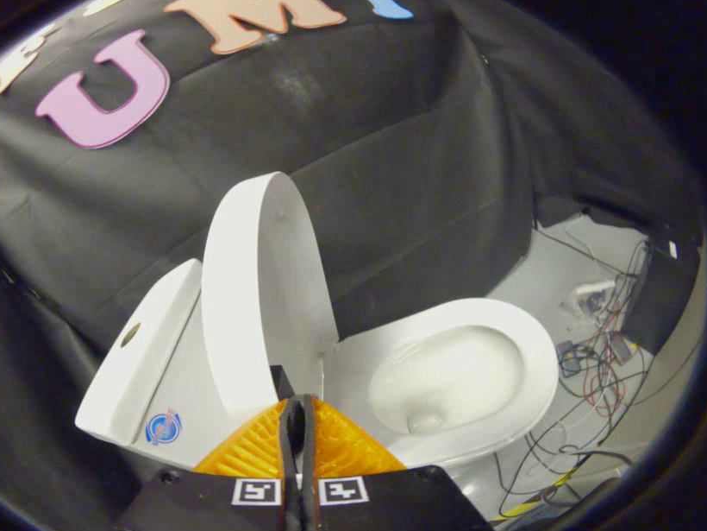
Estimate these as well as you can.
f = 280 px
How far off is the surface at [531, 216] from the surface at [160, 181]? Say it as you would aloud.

one thousand one hundred seventy-eight millimetres

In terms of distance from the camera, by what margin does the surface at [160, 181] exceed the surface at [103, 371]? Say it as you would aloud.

two hundred twenty-four millimetres

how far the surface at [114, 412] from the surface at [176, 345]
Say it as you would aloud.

one hundred twenty-eight millimetres

